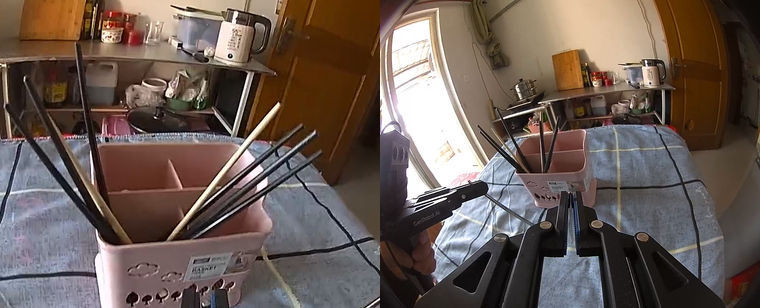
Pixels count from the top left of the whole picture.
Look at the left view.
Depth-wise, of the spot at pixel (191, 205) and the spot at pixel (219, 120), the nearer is the spot at pixel (191, 205).
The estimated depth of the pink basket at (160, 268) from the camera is 0.24 metres.
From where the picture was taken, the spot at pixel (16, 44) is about 1.22 metres away.
